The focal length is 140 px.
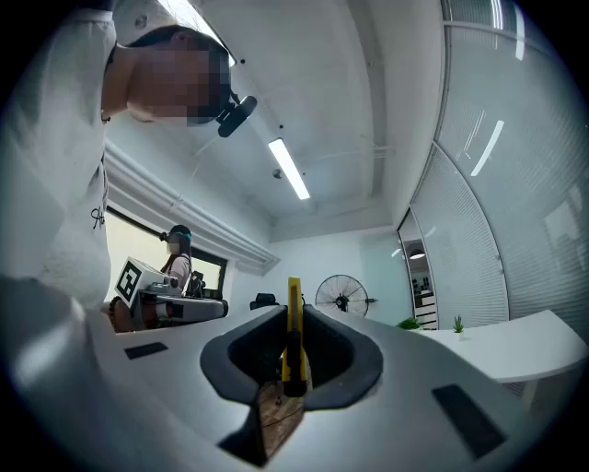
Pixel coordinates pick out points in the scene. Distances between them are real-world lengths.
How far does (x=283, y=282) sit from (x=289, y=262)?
50.2 cm

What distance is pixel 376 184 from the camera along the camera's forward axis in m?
3.00

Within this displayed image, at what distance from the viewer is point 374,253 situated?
2.63 meters

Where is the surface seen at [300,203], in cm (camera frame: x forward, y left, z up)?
(353.6, -9.7, 87.7)

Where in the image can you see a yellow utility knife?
(293, 333)

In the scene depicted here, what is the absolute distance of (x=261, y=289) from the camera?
10.834 feet

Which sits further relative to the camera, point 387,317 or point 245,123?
point 387,317

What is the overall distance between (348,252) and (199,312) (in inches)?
117.94

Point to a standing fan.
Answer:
(340,296)

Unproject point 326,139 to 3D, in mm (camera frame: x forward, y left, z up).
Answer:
(2071, -505, 1669)

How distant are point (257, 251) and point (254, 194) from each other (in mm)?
1359

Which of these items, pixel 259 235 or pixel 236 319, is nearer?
pixel 236 319

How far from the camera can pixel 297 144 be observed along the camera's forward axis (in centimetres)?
216.5

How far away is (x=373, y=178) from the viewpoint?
9.360 feet

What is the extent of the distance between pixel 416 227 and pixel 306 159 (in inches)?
87.10

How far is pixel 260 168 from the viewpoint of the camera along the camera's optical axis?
254.1 cm

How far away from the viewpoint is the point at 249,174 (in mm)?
2651

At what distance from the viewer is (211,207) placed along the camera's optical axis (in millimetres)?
2248

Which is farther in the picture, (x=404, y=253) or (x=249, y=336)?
(x=404, y=253)
